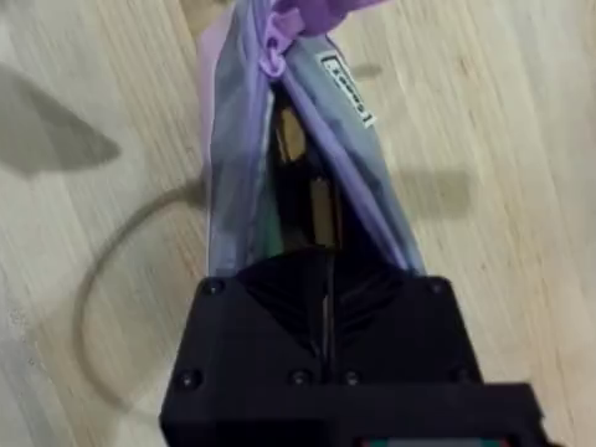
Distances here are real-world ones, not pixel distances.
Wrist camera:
Between the spot at pixel (465, 190) and the spot at pixel (130, 282), the distance is 20.4 centimetres.
Seen from the camera, the spot at pixel (394, 424) lies at a depth of 11.0 centimetres.
Measured point to point, the spot at pixel (70, 29) and the spot at pixel (243, 215) are 16.3 centimetres apart.
The spot at pixel (243, 215) lies at roughly 17.6 centimetres from the camera.
The actual distance between the spot at pixel (209, 49) and the spot at pixel (256, 232) is close to 11.4 centimetres.
